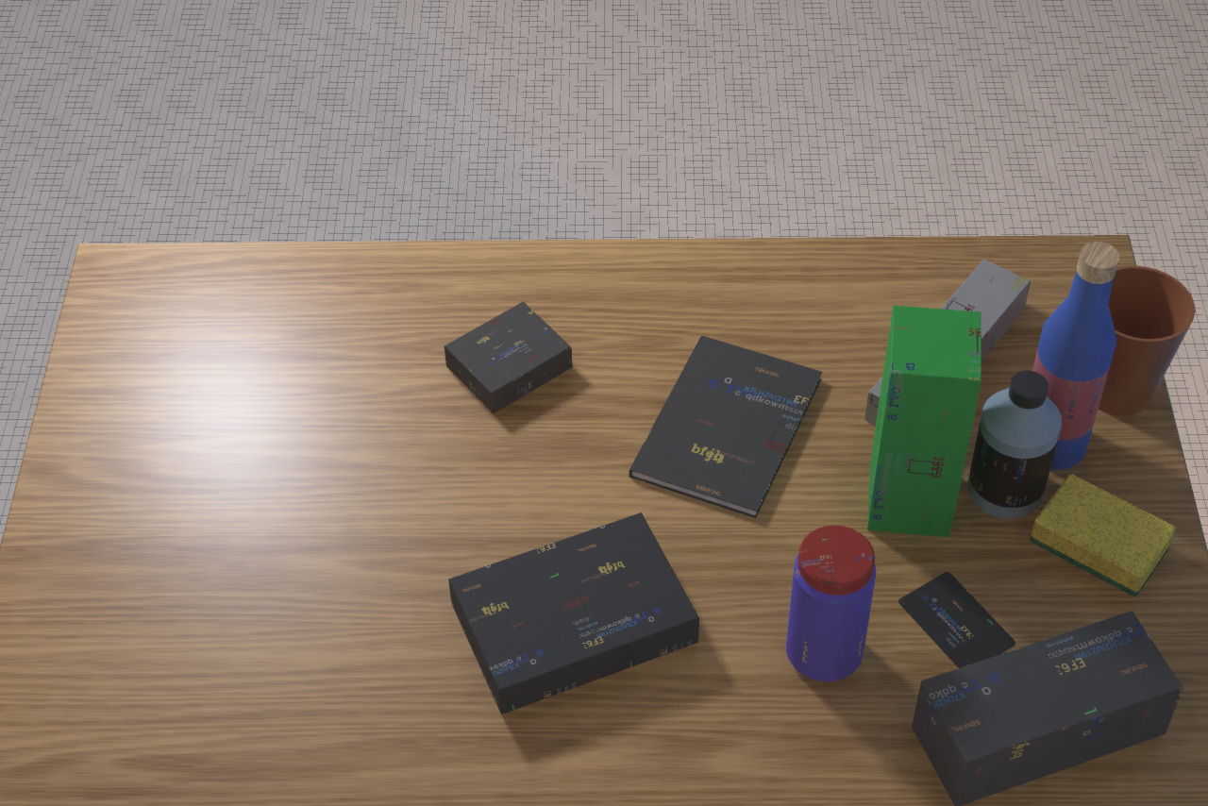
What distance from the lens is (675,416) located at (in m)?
1.688

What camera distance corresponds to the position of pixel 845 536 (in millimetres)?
1447

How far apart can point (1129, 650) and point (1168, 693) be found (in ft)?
0.144

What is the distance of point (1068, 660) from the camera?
4.756 ft

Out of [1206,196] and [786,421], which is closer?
[786,421]

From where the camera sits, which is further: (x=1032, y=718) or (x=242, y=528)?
(x=242, y=528)

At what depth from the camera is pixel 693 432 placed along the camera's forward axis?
65.97 inches

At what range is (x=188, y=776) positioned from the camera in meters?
1.473

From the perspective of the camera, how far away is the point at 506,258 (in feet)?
6.017

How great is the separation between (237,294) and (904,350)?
2.187 ft

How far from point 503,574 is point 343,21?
2.066 meters

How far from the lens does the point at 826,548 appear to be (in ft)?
4.723

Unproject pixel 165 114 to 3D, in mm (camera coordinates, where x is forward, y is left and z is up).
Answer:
(3250, 743, 488)

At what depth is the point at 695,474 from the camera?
5.398ft

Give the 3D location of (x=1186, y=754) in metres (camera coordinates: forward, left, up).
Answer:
(1.473, -0.447, -0.270)

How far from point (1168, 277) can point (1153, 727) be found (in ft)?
1.329

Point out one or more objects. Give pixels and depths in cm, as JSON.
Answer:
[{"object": "box", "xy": [508, 357], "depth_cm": 171.2}, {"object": "card", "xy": [956, 621], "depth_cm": 155.4}]
